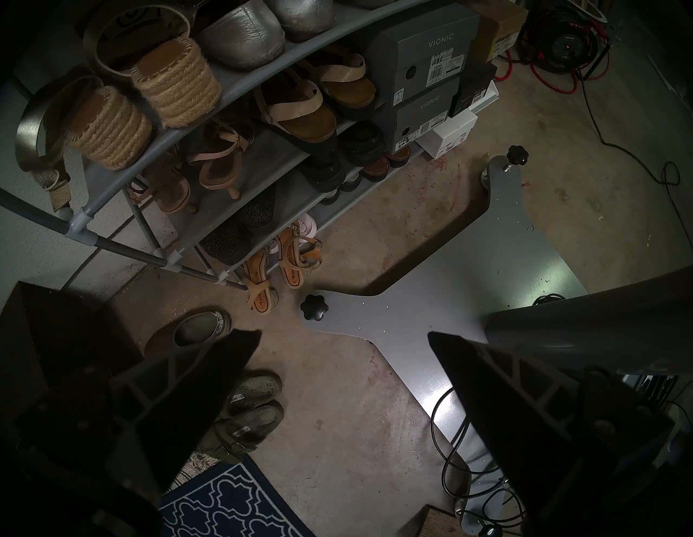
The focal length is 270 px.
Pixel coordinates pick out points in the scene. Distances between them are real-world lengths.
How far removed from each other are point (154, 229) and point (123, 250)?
466 millimetres

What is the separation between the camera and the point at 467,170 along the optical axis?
31.11 inches

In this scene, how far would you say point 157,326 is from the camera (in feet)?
2.368

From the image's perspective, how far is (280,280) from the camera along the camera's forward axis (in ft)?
2.432

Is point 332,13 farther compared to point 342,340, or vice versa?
point 342,340

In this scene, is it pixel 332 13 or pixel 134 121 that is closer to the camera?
pixel 134 121

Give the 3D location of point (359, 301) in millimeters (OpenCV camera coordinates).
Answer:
(36, 84, 630)

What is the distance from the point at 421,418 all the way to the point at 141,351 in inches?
32.26

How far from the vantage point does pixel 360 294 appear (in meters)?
0.720

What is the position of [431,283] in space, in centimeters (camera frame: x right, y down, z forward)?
(21.2, 4.1, 63.6)

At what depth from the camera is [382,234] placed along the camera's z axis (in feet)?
2.474

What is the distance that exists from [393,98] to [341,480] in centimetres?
85.3

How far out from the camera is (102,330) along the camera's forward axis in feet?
2.016

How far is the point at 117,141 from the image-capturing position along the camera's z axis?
0.629ft

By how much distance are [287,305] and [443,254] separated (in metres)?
0.435

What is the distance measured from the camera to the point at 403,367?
23.43 inches

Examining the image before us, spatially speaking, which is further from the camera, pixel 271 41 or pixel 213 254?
pixel 213 254

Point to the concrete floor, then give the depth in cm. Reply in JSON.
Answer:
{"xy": [356, 413], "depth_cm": 65.9}
